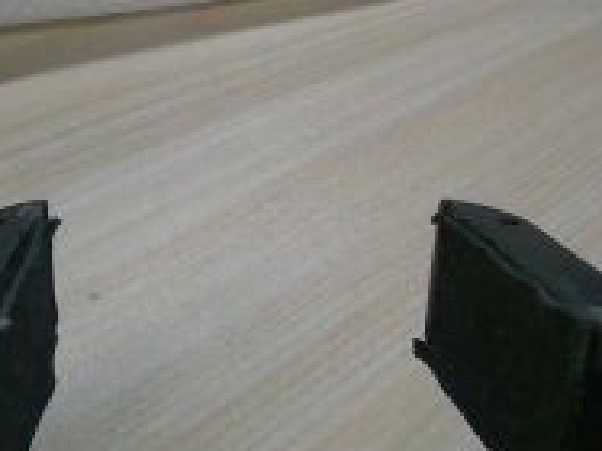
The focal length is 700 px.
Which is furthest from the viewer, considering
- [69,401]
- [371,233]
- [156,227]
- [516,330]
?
[371,233]

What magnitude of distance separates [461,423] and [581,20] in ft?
0.591

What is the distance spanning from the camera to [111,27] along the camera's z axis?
18.7cm

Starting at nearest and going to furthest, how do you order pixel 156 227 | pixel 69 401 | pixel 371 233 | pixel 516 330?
1. pixel 516 330
2. pixel 69 401
3. pixel 156 227
4. pixel 371 233

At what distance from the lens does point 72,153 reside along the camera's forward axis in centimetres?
16.1

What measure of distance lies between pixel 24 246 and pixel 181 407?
0.222 feet

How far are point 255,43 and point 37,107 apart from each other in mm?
70

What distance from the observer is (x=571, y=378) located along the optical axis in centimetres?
7.5

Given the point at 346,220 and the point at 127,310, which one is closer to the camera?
the point at 127,310

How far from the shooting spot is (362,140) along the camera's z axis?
0.656ft

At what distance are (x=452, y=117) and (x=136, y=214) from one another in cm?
10.7

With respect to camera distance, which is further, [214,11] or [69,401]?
[214,11]

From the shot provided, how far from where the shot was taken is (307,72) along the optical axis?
207 millimetres

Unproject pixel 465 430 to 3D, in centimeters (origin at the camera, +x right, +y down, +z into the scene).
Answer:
(3.5, 4.5, 16.4)

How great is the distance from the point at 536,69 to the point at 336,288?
12.7 cm

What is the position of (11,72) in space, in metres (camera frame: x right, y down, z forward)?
(-0.073, -0.039, 0.166)

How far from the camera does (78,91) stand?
171 mm

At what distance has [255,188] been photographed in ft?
0.578

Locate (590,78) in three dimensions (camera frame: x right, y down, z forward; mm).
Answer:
(99, -51, 259)

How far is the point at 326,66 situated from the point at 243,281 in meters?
0.082

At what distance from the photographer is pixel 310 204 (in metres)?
0.181

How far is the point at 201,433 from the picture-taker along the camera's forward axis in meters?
0.139

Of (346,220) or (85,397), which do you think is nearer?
(85,397)
